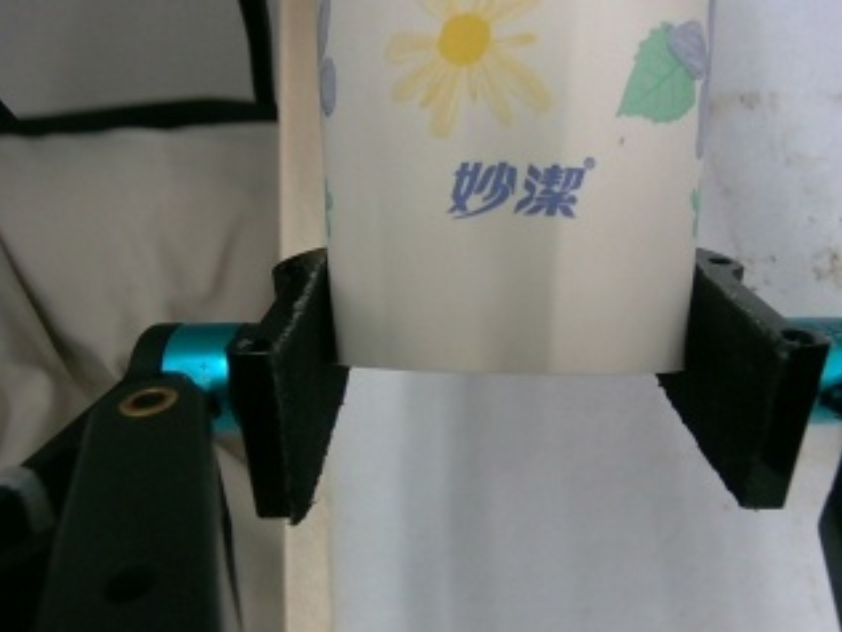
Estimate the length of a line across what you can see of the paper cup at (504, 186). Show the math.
Real size ≈ 5.5 cm
Edges: (329, 186), (696, 186)
Size in the image = 696 - 329 = 367 px
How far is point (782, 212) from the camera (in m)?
0.202
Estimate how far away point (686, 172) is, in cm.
8.4
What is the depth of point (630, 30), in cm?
7.5
